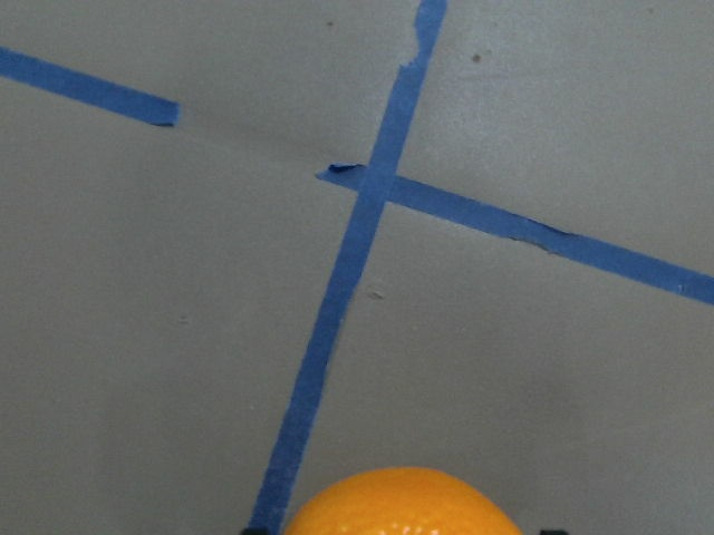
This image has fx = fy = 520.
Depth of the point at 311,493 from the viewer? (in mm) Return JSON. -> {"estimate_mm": 160}
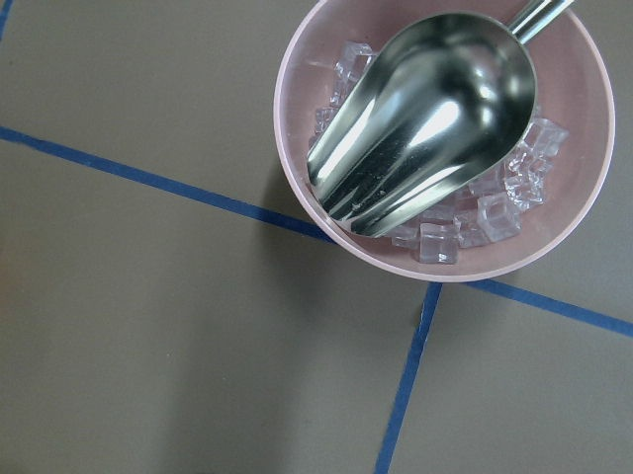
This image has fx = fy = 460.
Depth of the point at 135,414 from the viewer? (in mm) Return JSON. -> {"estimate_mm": 344}
